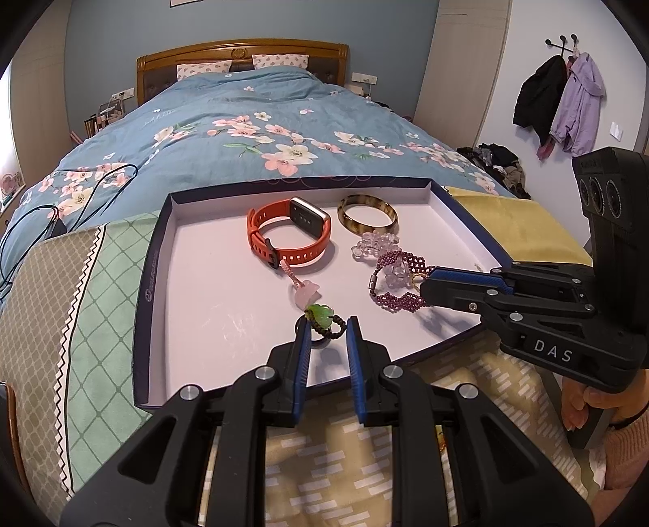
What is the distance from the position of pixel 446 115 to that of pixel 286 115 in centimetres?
178.5

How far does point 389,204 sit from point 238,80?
1726 millimetres

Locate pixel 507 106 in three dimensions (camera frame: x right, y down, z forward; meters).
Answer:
(1.313, -1.125, 1.190)

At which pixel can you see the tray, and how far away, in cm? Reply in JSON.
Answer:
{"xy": [156, 260], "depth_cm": 15.1}

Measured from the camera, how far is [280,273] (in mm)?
185

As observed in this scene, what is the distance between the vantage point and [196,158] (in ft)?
1.328

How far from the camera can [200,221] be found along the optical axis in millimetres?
214

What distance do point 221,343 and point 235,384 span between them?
3.04 inches

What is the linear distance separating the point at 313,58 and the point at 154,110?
4.325 feet

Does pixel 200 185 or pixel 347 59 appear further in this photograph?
pixel 347 59

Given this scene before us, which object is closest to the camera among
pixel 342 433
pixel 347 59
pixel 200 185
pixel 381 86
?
pixel 342 433

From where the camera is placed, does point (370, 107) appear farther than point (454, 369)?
Yes

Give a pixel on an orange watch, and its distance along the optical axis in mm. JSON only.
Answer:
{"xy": [290, 235], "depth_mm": 216}

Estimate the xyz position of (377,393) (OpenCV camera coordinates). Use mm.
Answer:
(17, 43, 73)

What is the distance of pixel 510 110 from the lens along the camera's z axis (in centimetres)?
117.5

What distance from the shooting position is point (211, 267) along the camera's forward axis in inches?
7.04

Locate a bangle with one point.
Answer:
[367,214]

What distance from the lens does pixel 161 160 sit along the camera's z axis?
15.94 inches

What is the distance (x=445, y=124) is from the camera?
1852 mm

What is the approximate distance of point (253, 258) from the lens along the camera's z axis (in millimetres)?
191
